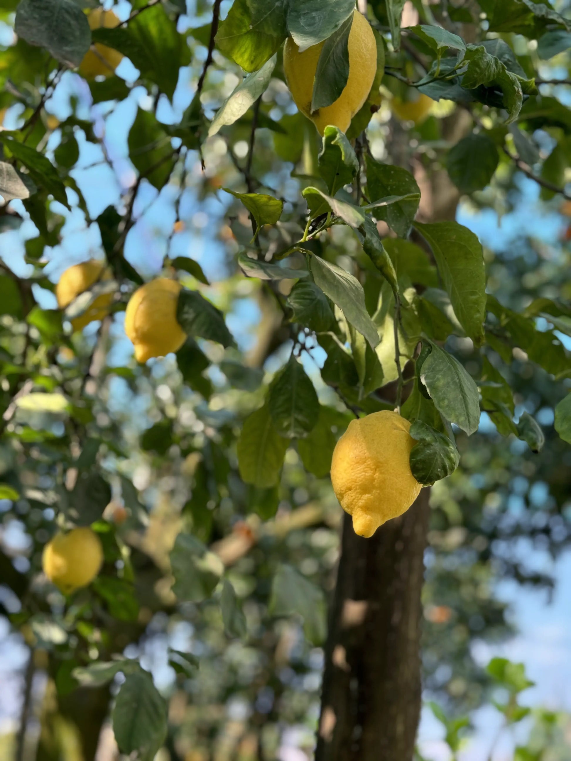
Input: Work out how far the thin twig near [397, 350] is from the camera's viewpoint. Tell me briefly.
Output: 83.2 centimetres, roughly.
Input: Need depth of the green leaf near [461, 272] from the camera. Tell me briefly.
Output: About 87.1 centimetres.
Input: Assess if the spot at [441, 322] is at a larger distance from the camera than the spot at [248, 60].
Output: yes
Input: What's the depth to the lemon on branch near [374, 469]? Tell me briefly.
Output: I'd say 80.8 centimetres.
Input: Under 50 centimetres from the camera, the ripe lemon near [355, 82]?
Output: no
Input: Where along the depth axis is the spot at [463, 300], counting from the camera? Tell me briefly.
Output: Roughly 87.2 centimetres.
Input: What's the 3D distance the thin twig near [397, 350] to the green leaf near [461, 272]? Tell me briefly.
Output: Somewhere around 8.9 centimetres.
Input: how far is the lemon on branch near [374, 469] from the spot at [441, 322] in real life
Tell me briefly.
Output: They're about 22.5 centimetres apart.
